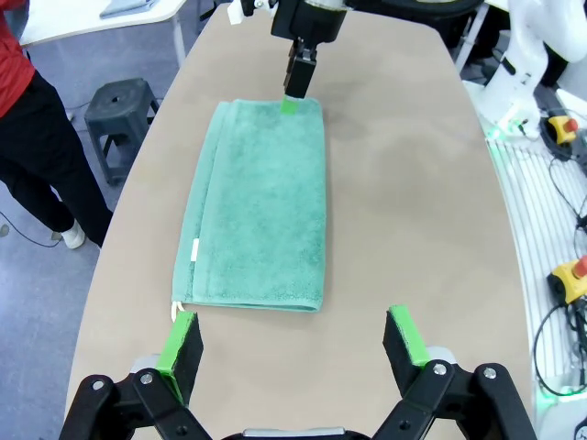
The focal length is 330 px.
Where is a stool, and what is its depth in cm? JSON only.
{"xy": [124, 102], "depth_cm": 120.1}
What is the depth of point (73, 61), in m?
2.023
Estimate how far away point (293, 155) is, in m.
0.487
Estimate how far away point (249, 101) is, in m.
0.538
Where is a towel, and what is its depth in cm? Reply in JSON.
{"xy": [261, 206], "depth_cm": 44.1}
